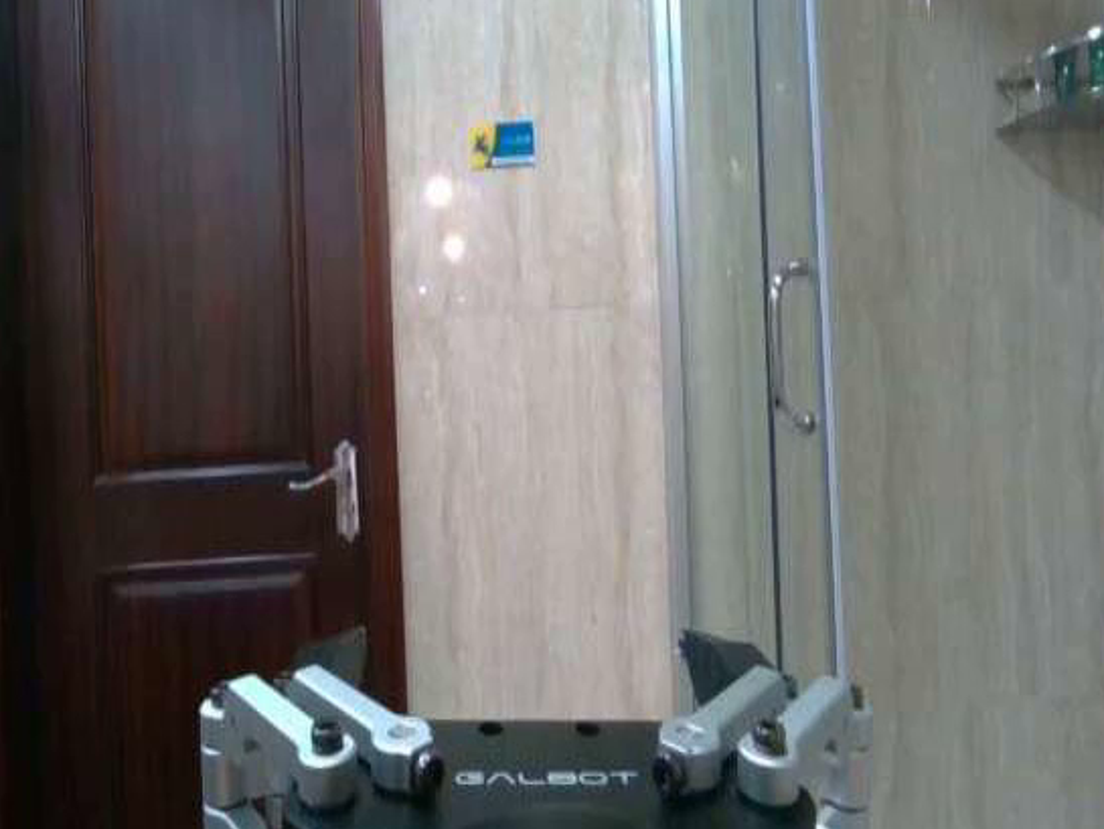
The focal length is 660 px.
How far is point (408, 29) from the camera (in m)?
1.231
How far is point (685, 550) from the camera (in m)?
1.202
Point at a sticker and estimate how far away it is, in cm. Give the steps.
Pixel: (499, 144)
Opposite edges: (471, 147), (536, 142)
Apparent size = √((536 − 471)² + (147 − 142)²) = 65 px
Physical size ≈ 12.2 cm
Depth = focal length × physical size / apparent size = 660 × 12.2 / 65 = 123.9 cm
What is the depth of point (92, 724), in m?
1.273
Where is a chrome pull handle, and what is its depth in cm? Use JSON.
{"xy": [801, 418], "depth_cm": 81.2}
